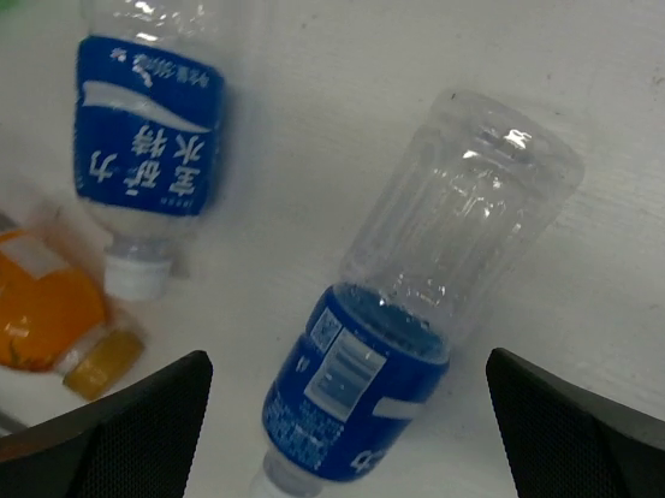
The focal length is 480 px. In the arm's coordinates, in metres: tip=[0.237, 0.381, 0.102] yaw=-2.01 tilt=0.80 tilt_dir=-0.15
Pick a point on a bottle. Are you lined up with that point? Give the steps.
Bottle: at (481, 181)
Where the gripper would land, going straight down: (382, 326)
Error right in the picture: about 0.036 m
Error up in the picture: about 0.062 m
Picture right, in the arm's axes = (cos(yaw), sin(yaw)) = (cos(-2.01), sin(-2.01)) = (-0.425, -0.905)
Picture up, in the arm's axes = (-sin(yaw), cos(yaw)) = (0.905, -0.425)
Move = error right * picture right + error up * picture up = 0.036 * (-0.425, -0.905) + 0.062 * (0.905, -0.425) = (0.041, -0.059) m
Goal = tip + move = (0.237, 0.381) + (0.041, -0.059) = (0.278, 0.322) m
Distance to move = sqrt(0.041^2 + (-0.059)^2) = 0.072 m
Lined up (within 0.02 m)? 0.072 >= 0.02, so no
